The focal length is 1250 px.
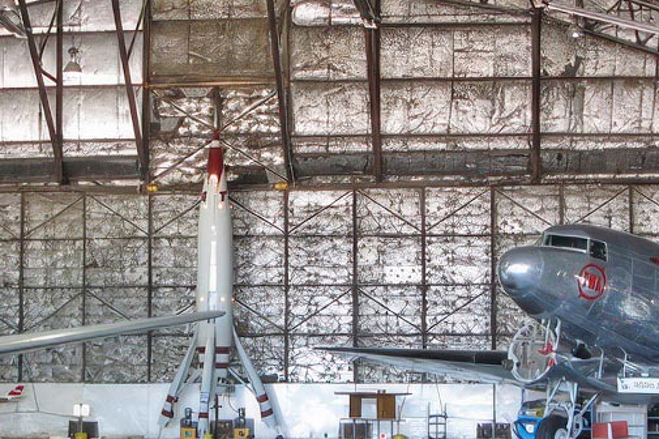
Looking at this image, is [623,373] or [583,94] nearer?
[623,373]

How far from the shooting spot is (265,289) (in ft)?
151

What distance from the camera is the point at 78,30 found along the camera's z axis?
4605cm

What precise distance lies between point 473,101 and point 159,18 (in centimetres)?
1181

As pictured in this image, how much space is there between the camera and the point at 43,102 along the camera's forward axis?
44.7m

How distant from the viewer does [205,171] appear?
44.2m

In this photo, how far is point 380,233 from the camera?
46010 millimetres

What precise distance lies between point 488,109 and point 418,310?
7674 millimetres

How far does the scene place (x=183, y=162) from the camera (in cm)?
4629

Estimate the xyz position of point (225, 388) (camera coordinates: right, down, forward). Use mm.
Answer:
(-3534, 5710, 42253)

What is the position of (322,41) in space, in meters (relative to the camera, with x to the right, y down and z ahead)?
(-0.26, -6.51, 46.04)

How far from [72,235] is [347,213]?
10.3 meters

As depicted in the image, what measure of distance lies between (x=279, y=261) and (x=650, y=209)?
13.3m

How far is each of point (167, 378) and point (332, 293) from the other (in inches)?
265

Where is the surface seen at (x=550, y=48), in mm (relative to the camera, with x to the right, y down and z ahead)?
(7814, -6081, 45781)

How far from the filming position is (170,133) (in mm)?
46431

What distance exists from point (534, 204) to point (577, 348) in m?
17.4

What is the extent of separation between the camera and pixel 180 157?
46312 mm

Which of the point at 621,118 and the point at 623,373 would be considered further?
the point at 621,118

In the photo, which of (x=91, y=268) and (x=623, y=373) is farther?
(x=91, y=268)

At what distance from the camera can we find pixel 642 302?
2820cm
